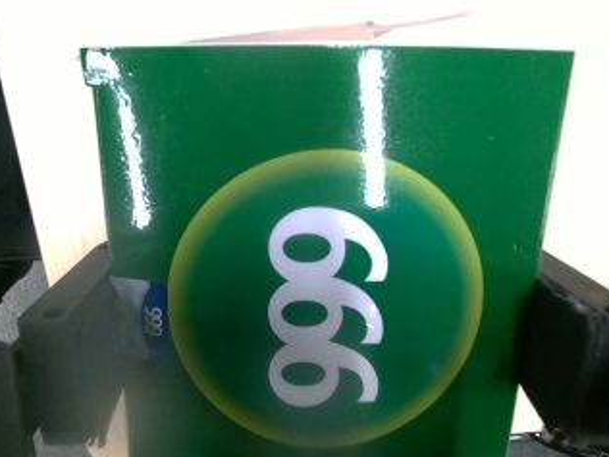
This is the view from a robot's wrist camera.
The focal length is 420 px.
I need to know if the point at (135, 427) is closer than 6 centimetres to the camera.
no

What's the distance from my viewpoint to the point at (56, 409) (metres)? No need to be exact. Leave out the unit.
0.06

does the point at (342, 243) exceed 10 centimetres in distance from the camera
no

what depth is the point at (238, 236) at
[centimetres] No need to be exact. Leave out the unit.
7

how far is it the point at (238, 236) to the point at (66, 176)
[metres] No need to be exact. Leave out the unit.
0.26

